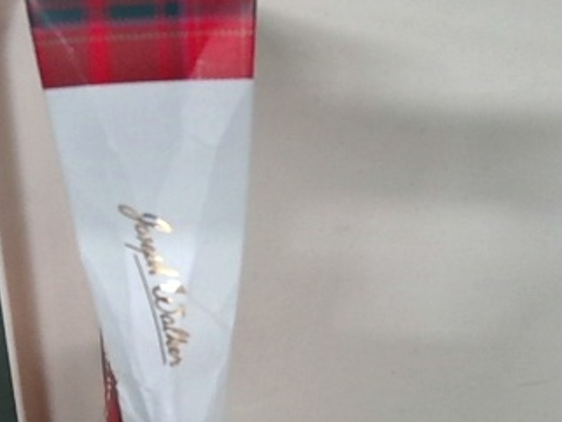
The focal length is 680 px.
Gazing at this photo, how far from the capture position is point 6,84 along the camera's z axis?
8.37 inches

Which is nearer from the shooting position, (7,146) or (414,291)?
(7,146)

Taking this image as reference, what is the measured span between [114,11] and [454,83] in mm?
144

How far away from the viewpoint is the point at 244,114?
0.408ft

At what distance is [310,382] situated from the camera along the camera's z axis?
0.830 ft

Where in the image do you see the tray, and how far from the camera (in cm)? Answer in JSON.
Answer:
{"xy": [503, 260], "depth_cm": 25.1}

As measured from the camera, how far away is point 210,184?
0.405ft

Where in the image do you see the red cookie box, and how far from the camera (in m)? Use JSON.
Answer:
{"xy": [153, 242], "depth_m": 0.122}

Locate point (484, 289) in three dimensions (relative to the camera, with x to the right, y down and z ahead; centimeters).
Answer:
(7.2, 2.9, 25.3)

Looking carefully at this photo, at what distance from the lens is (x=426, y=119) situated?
0.23 m

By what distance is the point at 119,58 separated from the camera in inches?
4.66

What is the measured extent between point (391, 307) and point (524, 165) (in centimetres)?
6.6

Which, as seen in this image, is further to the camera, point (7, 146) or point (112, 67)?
point (7, 146)

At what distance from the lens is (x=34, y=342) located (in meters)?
0.23

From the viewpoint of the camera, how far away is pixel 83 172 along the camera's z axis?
12.2 centimetres

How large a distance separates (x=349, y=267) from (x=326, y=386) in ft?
0.15

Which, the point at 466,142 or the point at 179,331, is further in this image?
the point at 466,142

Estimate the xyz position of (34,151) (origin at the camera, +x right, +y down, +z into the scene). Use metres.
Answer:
(-0.082, -0.020, 0.219)

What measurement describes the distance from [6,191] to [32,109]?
0.03m
